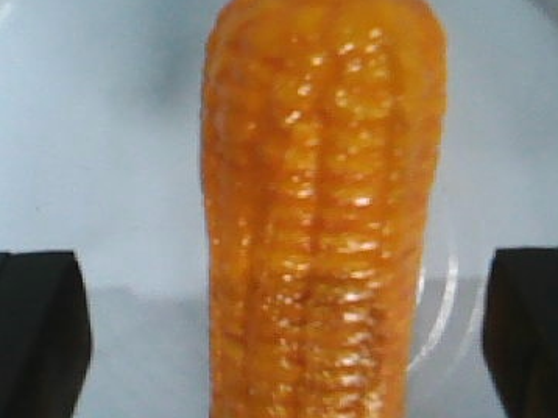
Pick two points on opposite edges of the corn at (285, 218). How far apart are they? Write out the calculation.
True size ≈ 3.7 cm
Endpoints: (206, 218), (424, 218)
Size in pixels = 424 − 206 = 218 px
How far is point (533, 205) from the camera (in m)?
0.16
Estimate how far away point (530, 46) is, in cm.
15.6
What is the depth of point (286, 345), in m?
0.13
